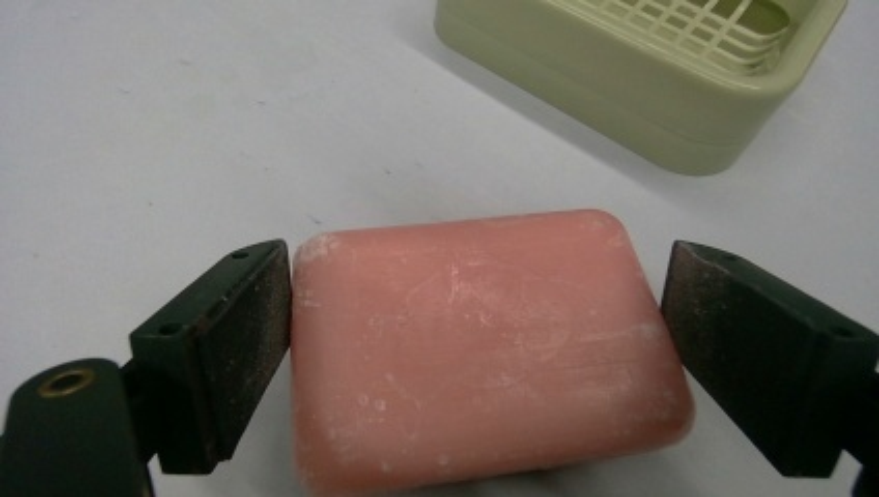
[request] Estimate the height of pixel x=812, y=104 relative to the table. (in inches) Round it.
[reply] 0 inches.
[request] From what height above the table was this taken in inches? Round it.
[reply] 4 inches.
